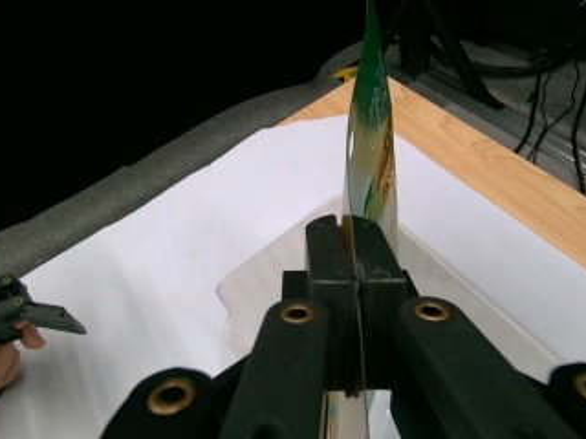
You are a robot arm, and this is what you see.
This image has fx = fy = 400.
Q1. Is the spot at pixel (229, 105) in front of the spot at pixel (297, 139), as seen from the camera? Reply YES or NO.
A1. NO

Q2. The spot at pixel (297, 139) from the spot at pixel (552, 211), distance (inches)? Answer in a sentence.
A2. The actual distance between the spot at pixel (297, 139) and the spot at pixel (552, 211) is close to 10.7 in.

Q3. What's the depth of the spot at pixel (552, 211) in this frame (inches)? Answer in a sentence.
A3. The camera is separated from the spot at pixel (552, 211) by 14.2 in.

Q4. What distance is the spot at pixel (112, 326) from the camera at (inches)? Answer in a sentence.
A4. Seen from the camera, the spot at pixel (112, 326) lies at a depth of 14.8 in.

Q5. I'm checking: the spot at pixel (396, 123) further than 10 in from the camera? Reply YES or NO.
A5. YES

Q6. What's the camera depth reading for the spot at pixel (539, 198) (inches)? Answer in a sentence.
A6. The camera is separated from the spot at pixel (539, 198) by 14.6 in.

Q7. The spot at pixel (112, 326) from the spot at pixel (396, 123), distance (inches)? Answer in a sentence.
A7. From the spot at pixel (112, 326) to the spot at pixel (396, 123) it is 14.7 in.

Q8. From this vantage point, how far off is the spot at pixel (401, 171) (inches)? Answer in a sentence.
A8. Seen from the camera, the spot at pixel (401, 171) lies at a depth of 16.0 in.

